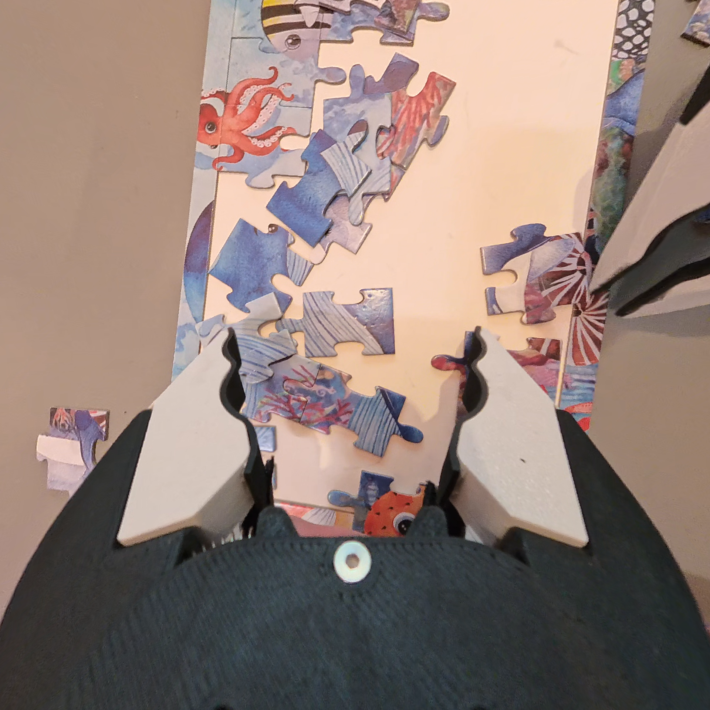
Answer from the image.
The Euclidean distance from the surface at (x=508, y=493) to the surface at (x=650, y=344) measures 141 mm.
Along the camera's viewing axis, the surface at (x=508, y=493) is 64 mm out.
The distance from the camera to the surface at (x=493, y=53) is 147 mm.
